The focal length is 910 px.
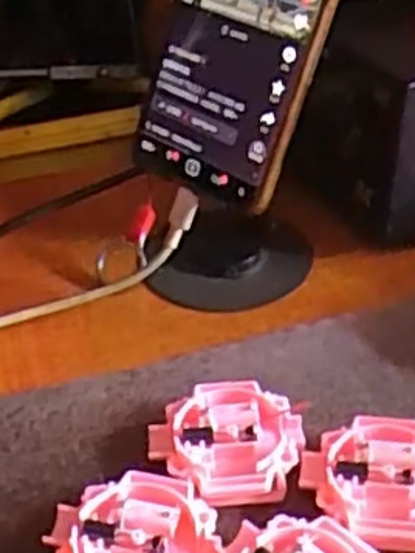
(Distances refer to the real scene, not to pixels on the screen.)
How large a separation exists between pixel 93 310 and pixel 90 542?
140 millimetres

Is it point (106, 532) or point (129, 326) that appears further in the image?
point (129, 326)

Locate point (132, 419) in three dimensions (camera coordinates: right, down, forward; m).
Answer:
(-0.029, 0.056, 0.356)

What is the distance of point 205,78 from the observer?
392 mm

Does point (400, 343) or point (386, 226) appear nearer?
point (400, 343)

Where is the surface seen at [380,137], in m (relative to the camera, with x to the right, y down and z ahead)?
(0.084, -0.067, 0.439)

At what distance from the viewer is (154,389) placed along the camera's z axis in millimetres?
371

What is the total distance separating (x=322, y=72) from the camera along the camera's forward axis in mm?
451

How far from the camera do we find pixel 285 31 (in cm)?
36.9

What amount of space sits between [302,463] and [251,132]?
14.0 centimetres

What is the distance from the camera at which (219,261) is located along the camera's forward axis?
445mm

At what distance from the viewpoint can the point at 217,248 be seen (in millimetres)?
450

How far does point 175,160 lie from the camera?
401 mm

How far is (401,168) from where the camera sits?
1.349 ft

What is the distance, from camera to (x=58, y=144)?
21.28 inches

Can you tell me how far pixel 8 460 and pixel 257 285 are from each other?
0.486 ft

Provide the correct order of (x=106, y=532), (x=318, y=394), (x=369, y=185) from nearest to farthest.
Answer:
(x=106, y=532) < (x=318, y=394) < (x=369, y=185)

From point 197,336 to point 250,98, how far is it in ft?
0.352

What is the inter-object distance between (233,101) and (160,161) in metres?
0.049

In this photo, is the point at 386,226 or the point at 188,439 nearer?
the point at 188,439

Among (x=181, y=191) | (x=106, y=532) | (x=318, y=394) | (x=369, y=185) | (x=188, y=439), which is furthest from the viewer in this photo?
(x=369, y=185)

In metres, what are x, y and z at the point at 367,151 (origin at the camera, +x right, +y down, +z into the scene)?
(0.079, -0.061, 0.444)

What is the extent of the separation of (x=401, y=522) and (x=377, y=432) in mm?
37
